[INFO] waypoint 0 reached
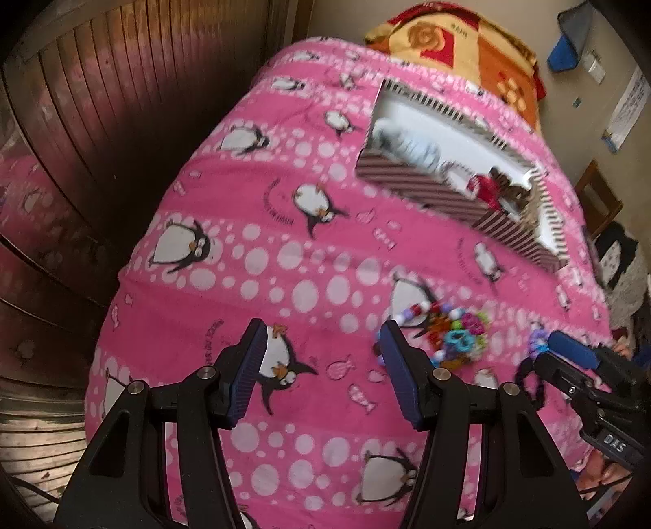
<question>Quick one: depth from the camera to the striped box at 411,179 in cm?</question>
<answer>21.9 centimeters</answer>
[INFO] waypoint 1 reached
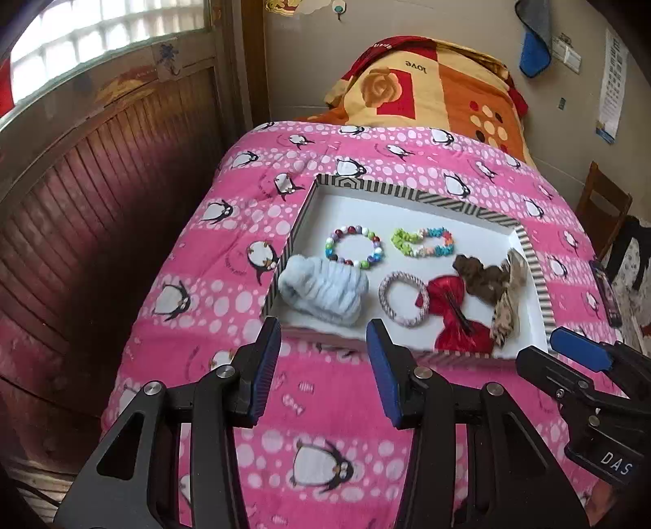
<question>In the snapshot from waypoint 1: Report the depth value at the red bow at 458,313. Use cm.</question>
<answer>22.7 centimeters</answer>
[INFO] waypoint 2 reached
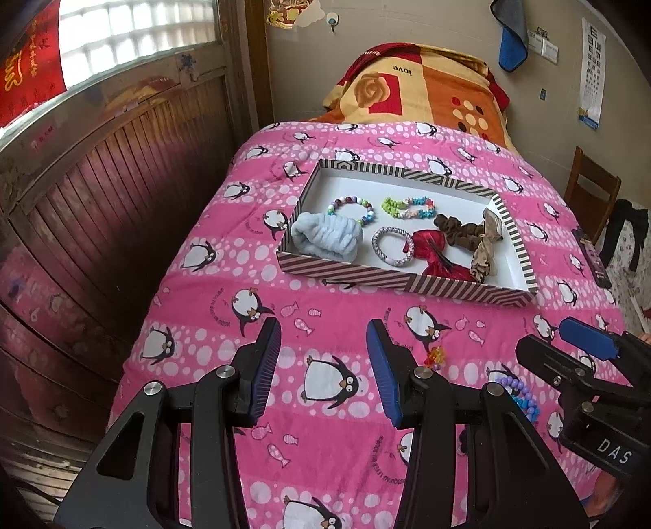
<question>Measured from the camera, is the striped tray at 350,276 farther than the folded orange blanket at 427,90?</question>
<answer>no</answer>
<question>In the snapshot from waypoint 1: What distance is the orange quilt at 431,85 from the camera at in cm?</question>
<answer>45.2 centimeters</answer>
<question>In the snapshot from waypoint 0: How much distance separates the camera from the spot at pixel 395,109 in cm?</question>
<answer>32.2 centimeters</answer>
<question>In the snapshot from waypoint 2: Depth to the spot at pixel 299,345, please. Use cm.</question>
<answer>23.8 centimeters</answer>
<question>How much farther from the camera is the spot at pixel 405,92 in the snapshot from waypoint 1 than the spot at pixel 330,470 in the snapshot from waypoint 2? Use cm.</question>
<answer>29.5 centimeters</answer>
